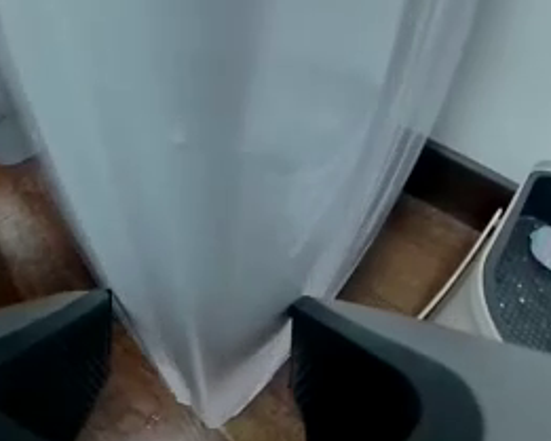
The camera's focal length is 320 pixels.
Which is nearer to us in this shot, point (x=258, y=423) or point (x=74, y=307)?
A) point (x=74, y=307) B) point (x=258, y=423)
A)
how far is it point (x=144, y=376) to point (x=60, y=351)
A) 12.6 cm B) 24.9 cm
B)
Point (x=74, y=315) — depth?
A) 7.0 cm B) 9.9 cm
A)
How far does the camera sit from point (x=144, y=376)?
A) 27.3 cm B) 18.2 cm C) 12.1 cm D) 8.1 cm
A)
Camera distance of point (x=60, y=351)?
A) 3.3 cm B) 6.3 cm
B)
What's the distance between point (x=258, y=423) and point (x=74, y=315)?
A) 25.1 cm B) 6.6 cm C) 3.4 cm D) 12.9 cm
A)
